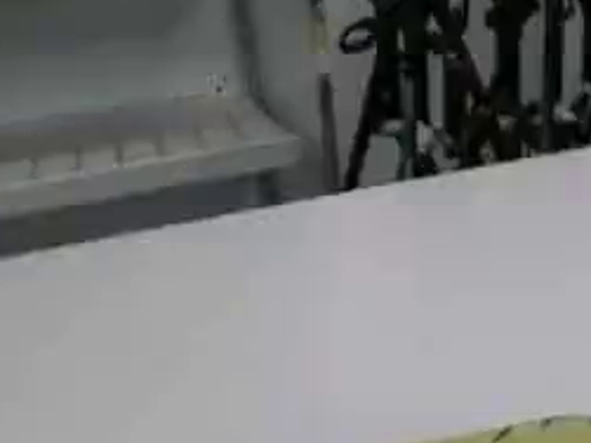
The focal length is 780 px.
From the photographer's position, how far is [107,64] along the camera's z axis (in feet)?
4.546

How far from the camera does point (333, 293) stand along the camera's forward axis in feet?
1.602

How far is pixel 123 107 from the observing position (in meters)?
1.391

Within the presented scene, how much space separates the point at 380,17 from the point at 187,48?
0.340 m

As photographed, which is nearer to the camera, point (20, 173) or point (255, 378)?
point (255, 378)

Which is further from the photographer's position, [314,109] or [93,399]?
[314,109]

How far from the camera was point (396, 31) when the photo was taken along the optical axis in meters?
1.307

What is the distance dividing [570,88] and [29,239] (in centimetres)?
104.3

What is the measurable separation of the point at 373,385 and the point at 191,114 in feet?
3.208

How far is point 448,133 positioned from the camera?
1204 millimetres

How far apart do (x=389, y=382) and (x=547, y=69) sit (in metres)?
1.093

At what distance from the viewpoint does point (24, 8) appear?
52.40 inches

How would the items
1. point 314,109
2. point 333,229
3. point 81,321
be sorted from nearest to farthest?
point 81,321
point 333,229
point 314,109

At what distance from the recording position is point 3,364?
0.447 m

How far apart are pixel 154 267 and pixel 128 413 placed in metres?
0.188

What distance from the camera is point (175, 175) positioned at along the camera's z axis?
3.482 feet

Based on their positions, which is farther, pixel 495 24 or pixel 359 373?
pixel 495 24

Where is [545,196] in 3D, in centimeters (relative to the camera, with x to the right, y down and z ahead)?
(19.8, -1.9, 60.9)

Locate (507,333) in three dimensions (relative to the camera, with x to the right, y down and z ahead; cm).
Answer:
(11.6, 6.1, 41.4)

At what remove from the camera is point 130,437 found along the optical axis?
1.194 feet

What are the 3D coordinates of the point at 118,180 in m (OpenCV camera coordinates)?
(-0.229, -0.051, 1.043)

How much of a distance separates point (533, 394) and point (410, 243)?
0.207 m

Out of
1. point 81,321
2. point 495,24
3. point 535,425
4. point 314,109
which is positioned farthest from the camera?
point 495,24
